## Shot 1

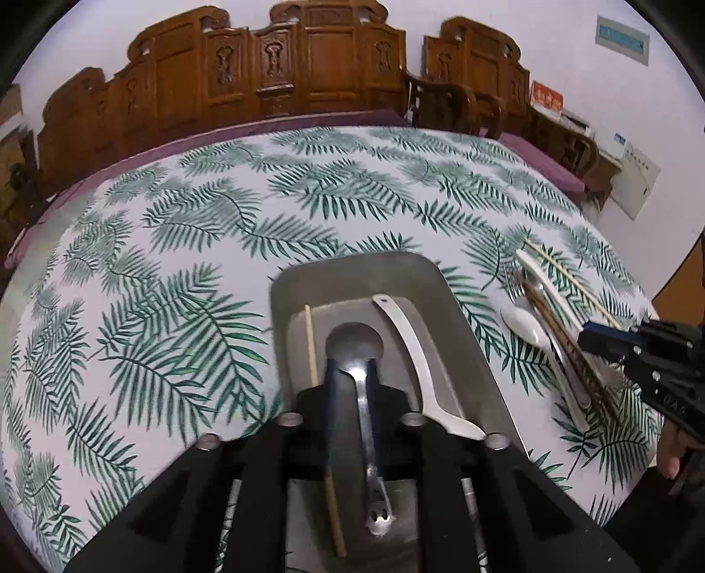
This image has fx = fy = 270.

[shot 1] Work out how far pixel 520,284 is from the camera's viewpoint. around 0.263 meters
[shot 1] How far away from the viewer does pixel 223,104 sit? around 0.852 meters
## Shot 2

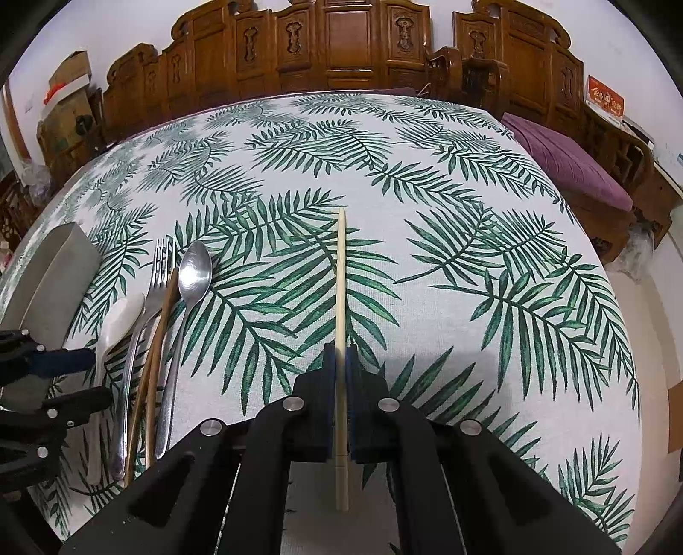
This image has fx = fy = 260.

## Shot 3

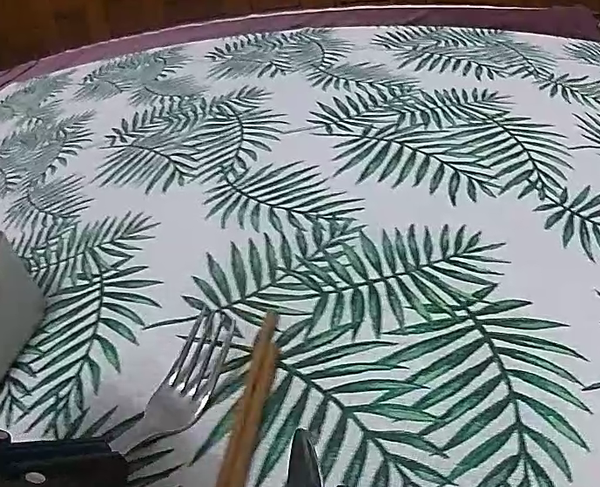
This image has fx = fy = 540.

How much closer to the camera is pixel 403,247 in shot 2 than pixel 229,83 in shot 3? 0.366 meters
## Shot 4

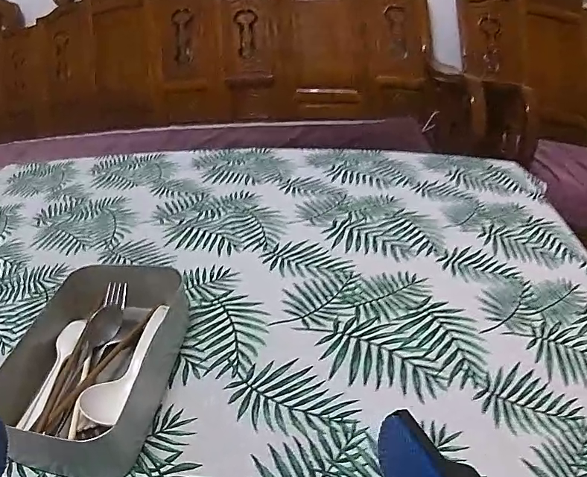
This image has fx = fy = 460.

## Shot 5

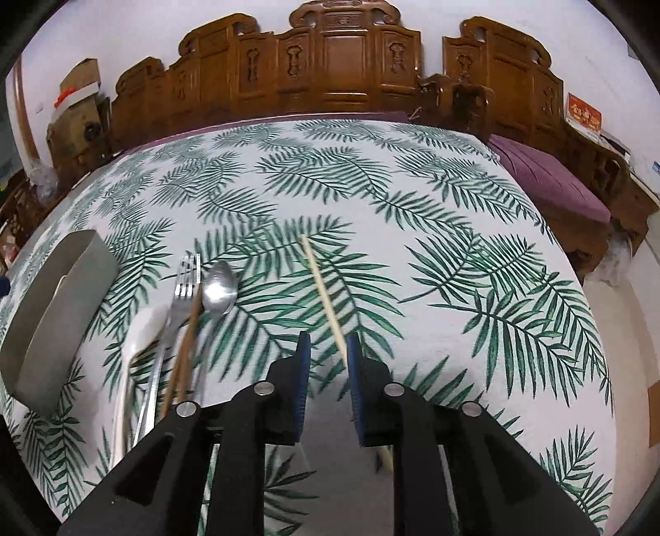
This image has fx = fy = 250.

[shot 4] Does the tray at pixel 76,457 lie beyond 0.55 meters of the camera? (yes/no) no
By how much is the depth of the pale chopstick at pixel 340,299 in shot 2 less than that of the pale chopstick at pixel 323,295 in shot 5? 0.028 meters
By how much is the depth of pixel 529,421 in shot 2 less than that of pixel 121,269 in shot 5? 0.119 meters
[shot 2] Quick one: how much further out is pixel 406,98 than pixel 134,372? around 0.296 meters
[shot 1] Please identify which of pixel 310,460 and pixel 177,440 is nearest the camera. pixel 310,460
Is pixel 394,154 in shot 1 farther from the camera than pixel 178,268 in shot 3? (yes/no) yes
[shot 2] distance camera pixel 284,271 around 0.168 meters
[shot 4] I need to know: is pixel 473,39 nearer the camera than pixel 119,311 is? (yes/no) no
